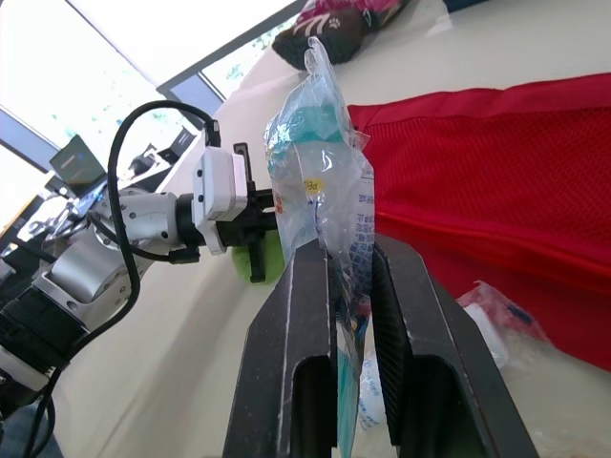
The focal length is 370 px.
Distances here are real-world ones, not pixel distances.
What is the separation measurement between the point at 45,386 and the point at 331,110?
32.7cm

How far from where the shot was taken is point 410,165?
11.53 inches

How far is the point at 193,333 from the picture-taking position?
36.0cm

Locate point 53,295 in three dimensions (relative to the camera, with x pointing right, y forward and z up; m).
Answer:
(-0.192, 0.281, -0.050)

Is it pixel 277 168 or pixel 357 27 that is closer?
pixel 277 168

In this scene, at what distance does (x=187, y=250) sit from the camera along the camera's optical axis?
319 mm

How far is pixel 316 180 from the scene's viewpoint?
0.09 m

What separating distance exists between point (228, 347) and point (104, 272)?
0.12m

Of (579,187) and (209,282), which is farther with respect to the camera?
(209,282)

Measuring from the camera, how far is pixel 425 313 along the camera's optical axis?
0.210ft

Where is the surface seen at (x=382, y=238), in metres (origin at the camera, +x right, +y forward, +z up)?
(0.017, 0.085, -0.002)

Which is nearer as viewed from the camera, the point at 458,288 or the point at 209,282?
the point at 458,288

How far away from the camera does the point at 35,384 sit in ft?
0.91

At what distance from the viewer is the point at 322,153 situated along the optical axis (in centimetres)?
8.7

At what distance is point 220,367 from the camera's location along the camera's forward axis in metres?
0.31

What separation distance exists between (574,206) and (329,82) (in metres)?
0.17

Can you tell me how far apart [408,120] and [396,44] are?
0.647ft
